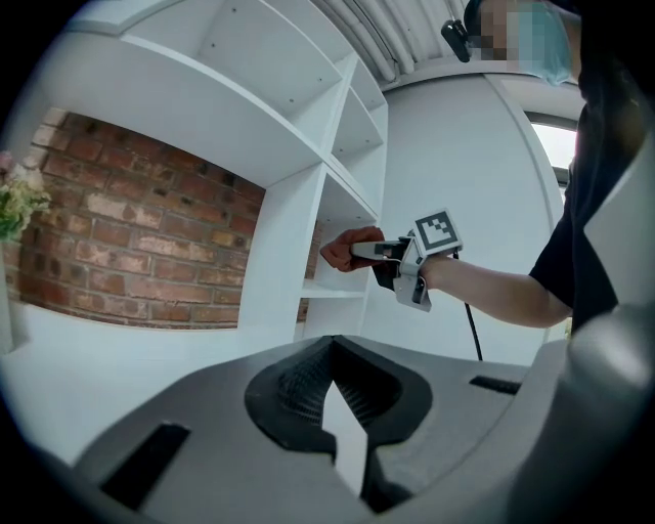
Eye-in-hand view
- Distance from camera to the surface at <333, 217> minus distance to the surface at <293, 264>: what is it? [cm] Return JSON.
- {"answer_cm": 26.1}
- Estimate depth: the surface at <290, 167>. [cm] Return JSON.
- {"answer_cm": 30.8}
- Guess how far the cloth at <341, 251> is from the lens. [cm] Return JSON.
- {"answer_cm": 31.4}
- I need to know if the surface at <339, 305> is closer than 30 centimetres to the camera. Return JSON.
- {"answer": false}
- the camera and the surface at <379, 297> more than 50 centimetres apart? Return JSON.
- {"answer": true}
